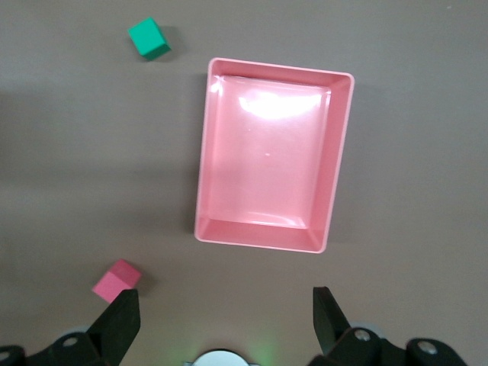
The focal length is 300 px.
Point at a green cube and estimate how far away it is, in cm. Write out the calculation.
Location: (149, 38)
Edges: (136, 47), (161, 32)
Size in pixels = √((161 − 136)² + (47 − 32)²) = 29 px
True size ≈ 5.3 cm
Depth = focal length × true size / size in pixels = 300 × 5.3 / 29 = 54.8 cm
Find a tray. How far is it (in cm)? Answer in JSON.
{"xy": [205, 175], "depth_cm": 57.6}
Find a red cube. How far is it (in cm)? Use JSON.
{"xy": [117, 280], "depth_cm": 60.8}
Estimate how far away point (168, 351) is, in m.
0.713
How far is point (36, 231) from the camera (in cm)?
65.1
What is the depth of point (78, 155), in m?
0.614
